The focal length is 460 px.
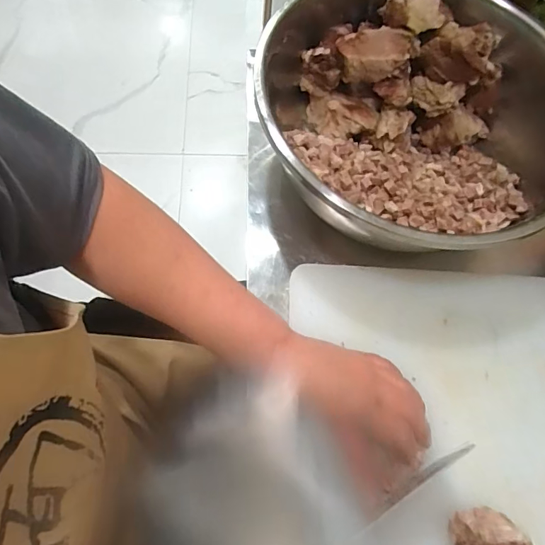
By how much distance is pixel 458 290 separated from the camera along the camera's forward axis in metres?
0.500

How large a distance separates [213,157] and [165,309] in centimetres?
123.7

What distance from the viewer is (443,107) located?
0.536 metres

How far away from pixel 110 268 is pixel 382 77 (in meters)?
0.368

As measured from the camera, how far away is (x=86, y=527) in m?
0.306

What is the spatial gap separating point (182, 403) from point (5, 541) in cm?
28.7

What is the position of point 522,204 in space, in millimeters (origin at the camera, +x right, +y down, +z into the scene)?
(259, -71, 477)

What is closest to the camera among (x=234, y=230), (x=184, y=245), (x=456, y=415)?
(x=184, y=245)

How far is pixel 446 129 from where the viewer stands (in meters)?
0.549

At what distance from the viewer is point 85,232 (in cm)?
37.5

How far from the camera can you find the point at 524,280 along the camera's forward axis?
0.513m

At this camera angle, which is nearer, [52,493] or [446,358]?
[52,493]

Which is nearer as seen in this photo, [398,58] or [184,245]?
[184,245]

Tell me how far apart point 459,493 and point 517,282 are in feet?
0.752

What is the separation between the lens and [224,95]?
170.8cm

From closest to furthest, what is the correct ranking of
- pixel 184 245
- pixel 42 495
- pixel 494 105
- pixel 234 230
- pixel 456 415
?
pixel 42 495 → pixel 184 245 → pixel 456 415 → pixel 494 105 → pixel 234 230

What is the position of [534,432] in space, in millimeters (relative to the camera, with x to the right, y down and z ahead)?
(245, 148, 448)

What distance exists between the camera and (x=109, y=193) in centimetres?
37.8

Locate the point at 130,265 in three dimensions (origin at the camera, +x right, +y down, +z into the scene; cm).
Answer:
(-11.8, -0.7, 37.9)

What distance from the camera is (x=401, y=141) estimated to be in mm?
539

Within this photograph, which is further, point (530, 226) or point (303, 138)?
point (303, 138)

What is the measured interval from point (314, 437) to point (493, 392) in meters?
0.189

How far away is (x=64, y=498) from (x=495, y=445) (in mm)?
364
